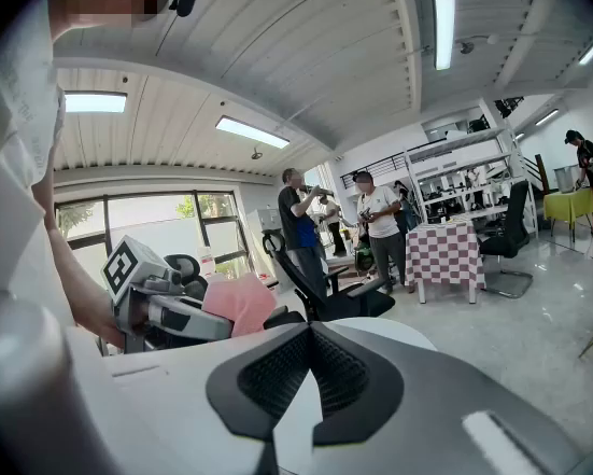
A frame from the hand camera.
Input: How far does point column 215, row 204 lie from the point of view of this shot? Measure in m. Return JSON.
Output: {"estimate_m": 3.52}
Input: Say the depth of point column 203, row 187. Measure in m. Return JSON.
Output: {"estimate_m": 3.23}
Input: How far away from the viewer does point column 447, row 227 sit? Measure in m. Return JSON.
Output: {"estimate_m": 1.03}
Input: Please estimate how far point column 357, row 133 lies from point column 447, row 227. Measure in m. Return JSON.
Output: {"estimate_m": 2.91}
